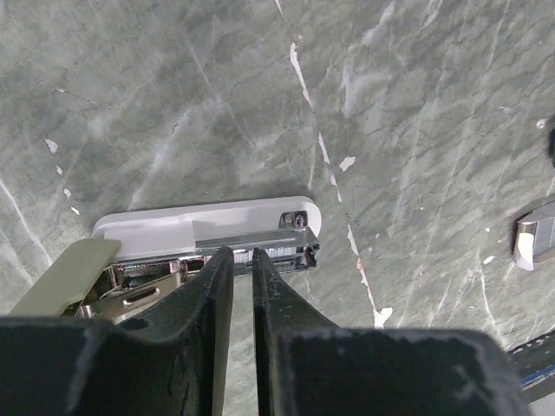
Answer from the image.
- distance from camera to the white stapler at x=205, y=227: 164 mm
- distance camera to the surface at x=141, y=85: 139 mm
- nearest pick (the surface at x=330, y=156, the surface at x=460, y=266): the surface at x=330, y=156
